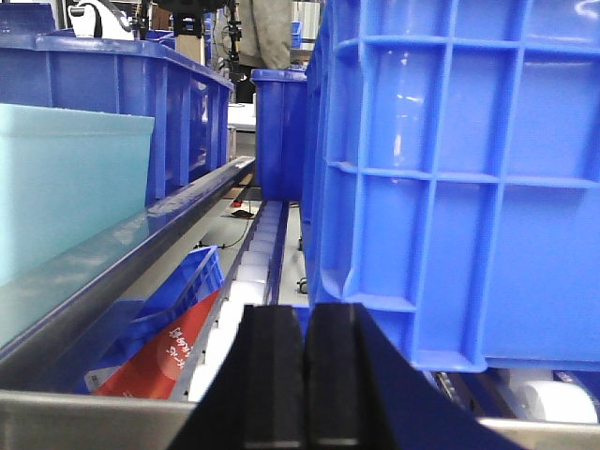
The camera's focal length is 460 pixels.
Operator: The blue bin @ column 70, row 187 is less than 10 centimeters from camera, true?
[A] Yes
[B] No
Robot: [B]
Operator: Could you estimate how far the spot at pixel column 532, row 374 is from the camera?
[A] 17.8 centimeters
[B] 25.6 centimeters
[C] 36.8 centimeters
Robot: [B]
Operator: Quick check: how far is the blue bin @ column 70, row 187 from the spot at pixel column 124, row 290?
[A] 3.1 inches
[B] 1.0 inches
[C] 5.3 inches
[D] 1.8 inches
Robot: [A]
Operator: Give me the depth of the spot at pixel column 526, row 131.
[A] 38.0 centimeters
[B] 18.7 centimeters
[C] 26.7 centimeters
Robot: [B]
